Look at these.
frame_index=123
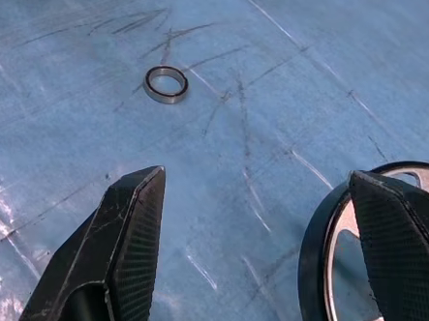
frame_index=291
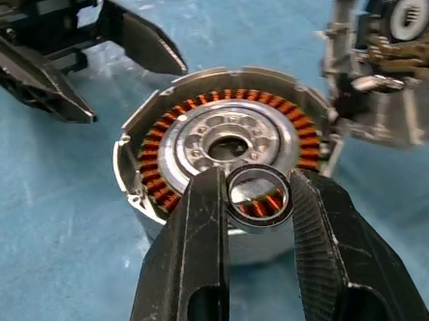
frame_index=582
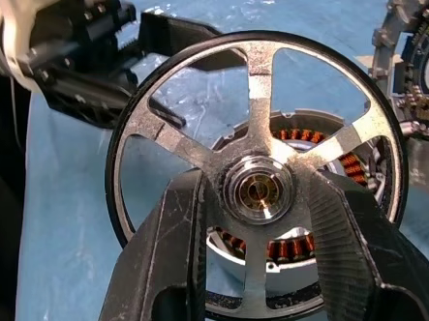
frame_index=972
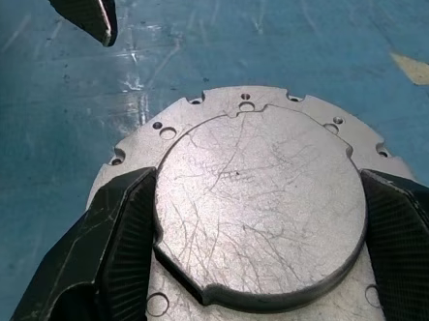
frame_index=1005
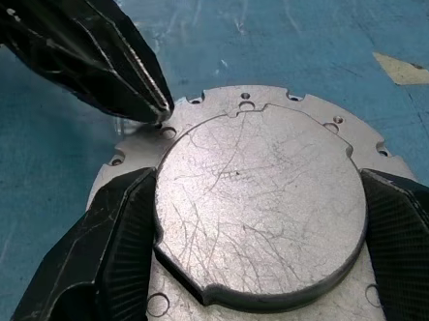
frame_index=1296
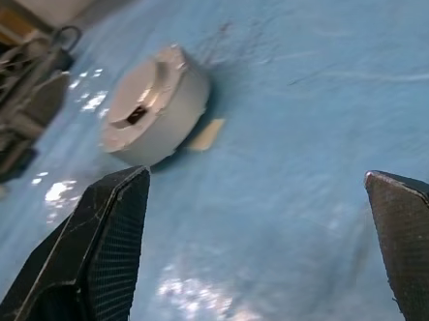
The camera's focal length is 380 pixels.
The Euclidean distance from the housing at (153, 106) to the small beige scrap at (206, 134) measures 1.6 in.
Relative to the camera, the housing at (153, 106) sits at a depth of 10.2 in.
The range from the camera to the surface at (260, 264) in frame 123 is 5.6 in.
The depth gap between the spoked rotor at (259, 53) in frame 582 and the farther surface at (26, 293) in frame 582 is 5.4 in.
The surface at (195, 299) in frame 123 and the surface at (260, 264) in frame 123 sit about 1.1 in from each other.
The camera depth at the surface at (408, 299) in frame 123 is 3.0 in.
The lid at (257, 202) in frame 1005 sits 3.7 in from the camera.
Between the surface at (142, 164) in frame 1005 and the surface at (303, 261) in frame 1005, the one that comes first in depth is the surface at (303, 261) in frame 1005.
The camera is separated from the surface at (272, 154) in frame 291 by 6.0 in.
